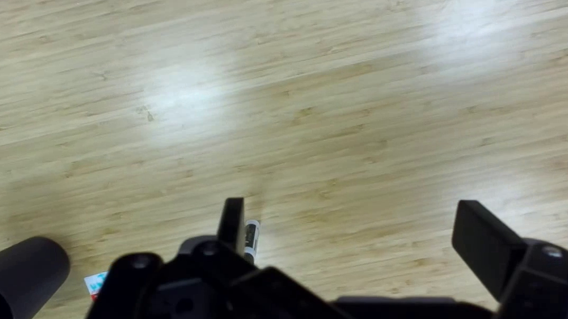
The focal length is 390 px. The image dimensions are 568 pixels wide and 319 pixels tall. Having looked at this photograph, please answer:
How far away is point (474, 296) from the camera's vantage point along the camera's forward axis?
1.553 ft

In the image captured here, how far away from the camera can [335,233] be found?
463 mm

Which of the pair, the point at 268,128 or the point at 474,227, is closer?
the point at 474,227

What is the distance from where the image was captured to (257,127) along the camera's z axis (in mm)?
437

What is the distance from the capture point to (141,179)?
45.0 centimetres

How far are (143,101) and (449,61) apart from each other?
33.8 cm

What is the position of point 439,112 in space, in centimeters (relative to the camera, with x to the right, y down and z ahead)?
(17.3, -5.2, 43.4)

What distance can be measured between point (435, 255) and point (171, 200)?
1.057ft

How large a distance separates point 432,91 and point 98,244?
0.43 metres

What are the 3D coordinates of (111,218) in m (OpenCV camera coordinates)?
(-0.206, 0.071, 0.461)

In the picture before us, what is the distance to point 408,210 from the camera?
45.6 centimetres

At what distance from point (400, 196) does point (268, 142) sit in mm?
166

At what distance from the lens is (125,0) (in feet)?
1.36

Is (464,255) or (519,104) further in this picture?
(519,104)

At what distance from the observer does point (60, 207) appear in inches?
17.98

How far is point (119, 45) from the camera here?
421 mm
